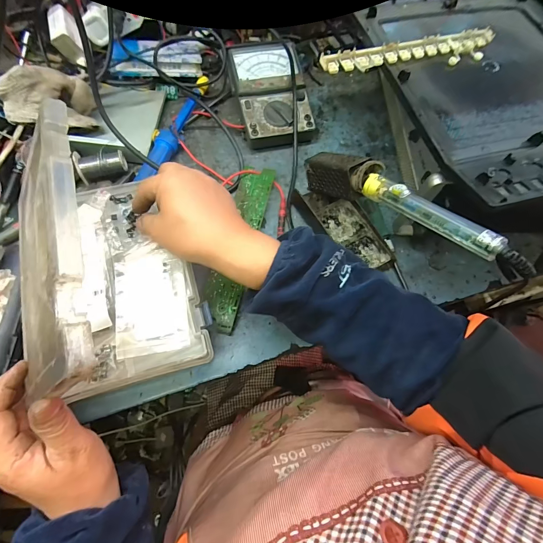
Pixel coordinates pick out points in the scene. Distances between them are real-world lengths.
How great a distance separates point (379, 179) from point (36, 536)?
441 millimetres

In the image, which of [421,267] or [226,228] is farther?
[421,267]

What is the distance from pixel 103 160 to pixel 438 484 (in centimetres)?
50.6

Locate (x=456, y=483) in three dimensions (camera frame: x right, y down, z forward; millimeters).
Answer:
(109, 125, 183)

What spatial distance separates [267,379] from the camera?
0.602 meters

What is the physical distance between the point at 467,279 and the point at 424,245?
73 millimetres

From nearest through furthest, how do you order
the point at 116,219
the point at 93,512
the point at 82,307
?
the point at 82,307
the point at 93,512
the point at 116,219

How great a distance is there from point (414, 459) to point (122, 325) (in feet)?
0.943

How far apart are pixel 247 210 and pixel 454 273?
1.006ft

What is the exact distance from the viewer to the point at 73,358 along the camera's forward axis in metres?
0.187

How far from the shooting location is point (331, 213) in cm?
45.7

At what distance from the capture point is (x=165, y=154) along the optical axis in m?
0.474

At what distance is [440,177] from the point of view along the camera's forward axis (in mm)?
335

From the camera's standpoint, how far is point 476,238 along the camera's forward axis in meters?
0.263

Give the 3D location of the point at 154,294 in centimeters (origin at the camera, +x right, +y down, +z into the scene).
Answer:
(-12.5, 2.5, 33.3)

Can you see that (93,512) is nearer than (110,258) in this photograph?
Yes

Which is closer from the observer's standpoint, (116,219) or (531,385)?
(531,385)

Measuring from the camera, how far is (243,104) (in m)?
0.492

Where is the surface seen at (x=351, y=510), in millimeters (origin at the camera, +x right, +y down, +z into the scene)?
(54, 161, 209)

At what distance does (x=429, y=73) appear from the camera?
382 millimetres

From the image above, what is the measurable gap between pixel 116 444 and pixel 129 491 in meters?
0.866

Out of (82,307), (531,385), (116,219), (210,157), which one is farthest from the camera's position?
(210,157)

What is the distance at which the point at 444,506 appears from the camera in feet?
0.543
